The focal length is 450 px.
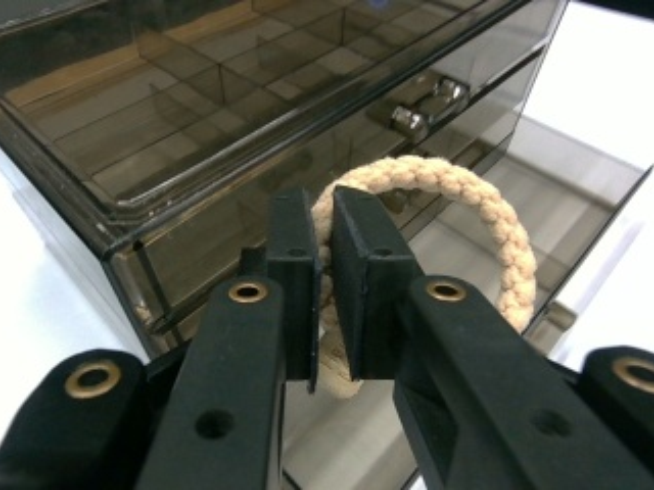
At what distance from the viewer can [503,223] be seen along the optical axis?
10.7cm

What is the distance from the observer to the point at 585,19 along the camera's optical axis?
400 mm

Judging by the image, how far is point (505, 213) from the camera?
10.7 cm

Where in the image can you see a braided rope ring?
(456, 205)

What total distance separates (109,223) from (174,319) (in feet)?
0.117

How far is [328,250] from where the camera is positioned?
99 millimetres

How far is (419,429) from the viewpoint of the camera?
0.236 ft

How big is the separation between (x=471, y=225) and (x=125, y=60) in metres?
0.183

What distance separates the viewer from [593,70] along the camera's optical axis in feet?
1.135

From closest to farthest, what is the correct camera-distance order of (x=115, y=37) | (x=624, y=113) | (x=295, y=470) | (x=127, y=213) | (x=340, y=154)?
(x=127, y=213) < (x=340, y=154) < (x=295, y=470) < (x=115, y=37) < (x=624, y=113)

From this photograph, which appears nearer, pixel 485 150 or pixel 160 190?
pixel 160 190

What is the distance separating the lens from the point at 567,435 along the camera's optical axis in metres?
0.048

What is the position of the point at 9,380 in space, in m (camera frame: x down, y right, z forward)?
(0.057, -0.132, 0.172)

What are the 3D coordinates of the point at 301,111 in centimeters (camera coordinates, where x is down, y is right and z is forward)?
(-3.8, -0.7, 12.4)

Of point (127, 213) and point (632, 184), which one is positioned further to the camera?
point (632, 184)

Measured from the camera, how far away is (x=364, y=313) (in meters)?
0.078

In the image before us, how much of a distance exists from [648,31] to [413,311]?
1.448ft

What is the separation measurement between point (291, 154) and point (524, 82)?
6.64 inches
